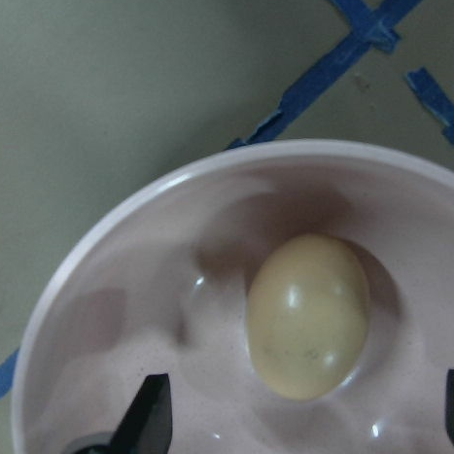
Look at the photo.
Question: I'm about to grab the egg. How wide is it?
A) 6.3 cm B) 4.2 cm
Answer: B

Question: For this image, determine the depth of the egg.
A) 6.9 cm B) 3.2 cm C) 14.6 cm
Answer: C

